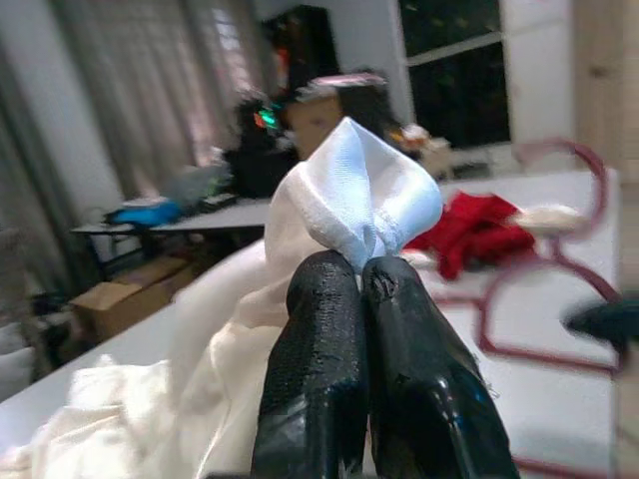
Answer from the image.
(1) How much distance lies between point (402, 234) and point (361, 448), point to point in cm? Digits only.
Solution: 5.5
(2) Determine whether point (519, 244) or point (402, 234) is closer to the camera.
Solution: point (402, 234)
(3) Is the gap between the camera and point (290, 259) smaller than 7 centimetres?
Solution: no
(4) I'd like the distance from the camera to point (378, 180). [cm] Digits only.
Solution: 11.2
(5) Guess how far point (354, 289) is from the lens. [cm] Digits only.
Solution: 7.7
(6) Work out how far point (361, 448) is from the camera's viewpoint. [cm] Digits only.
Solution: 6.3
